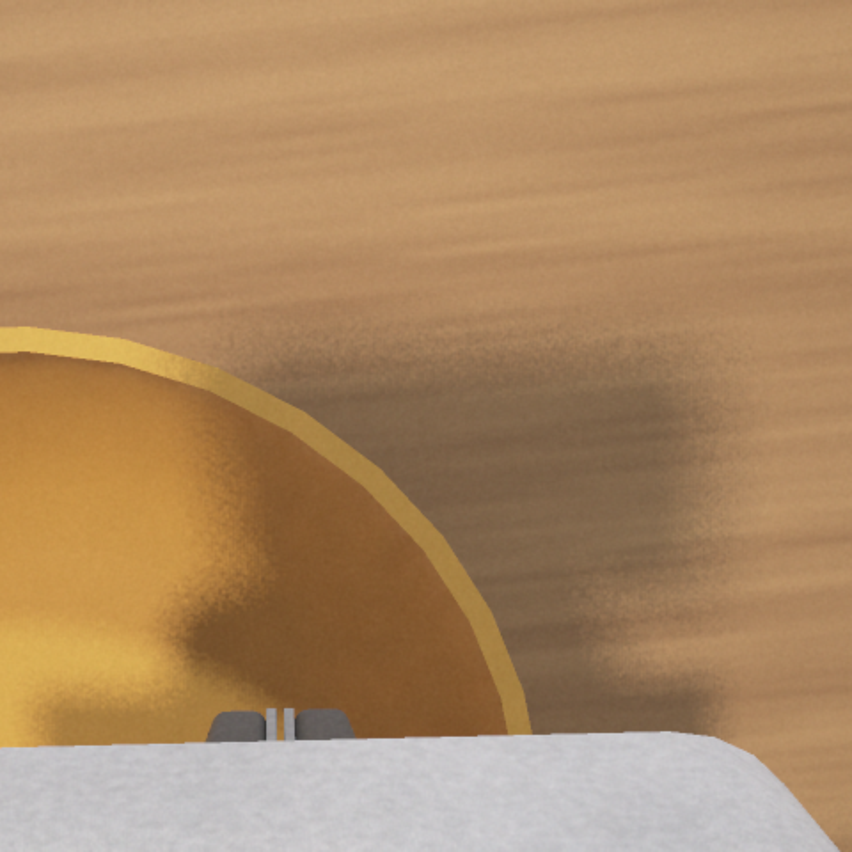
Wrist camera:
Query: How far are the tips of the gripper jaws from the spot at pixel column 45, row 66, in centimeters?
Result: around 10.7 cm
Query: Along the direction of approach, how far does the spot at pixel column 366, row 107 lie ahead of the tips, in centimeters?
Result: around 6.8 cm
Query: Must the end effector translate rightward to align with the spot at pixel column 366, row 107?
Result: yes
